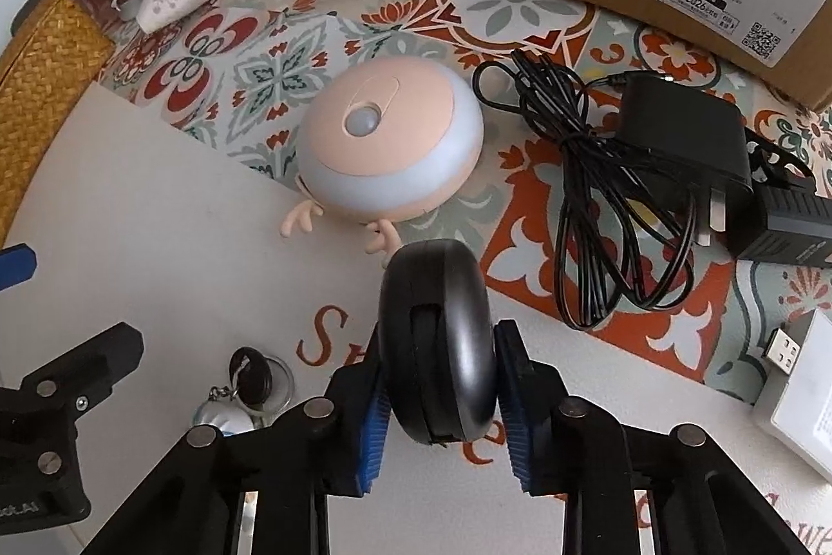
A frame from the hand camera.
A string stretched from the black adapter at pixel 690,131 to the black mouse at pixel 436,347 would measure 111 mm.
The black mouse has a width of 26 mm.
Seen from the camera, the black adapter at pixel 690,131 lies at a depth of 116 mm.
